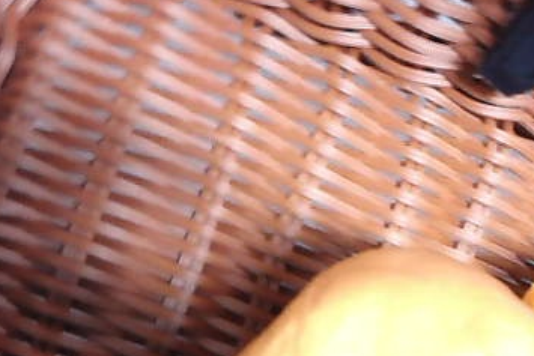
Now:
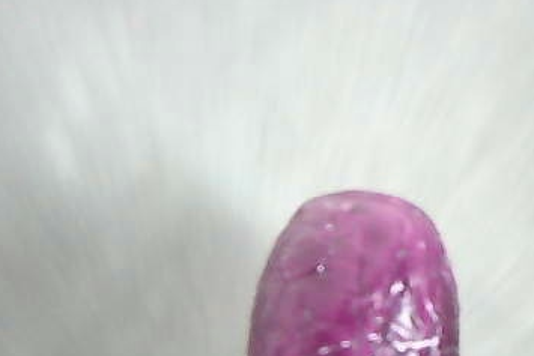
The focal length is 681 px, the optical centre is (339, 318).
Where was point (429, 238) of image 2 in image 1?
moved
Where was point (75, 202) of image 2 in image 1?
out of view
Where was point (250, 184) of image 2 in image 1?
out of view
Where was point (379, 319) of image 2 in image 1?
moved
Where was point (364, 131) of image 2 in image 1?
out of view
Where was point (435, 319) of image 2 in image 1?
moved
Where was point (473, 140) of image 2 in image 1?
out of view
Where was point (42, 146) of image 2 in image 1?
out of view
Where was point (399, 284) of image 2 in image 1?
moved
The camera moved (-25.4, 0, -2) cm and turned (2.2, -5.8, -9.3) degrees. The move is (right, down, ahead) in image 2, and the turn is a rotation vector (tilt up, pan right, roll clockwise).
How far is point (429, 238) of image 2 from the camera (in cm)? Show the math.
Match in image 1: it moved, so can't triangulate
Estimated depth ~ 10.6 cm
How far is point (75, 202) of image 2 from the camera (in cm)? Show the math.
Match in image 1: out of view, so can't triangulate
Estimated depth ~ 30.5 cm
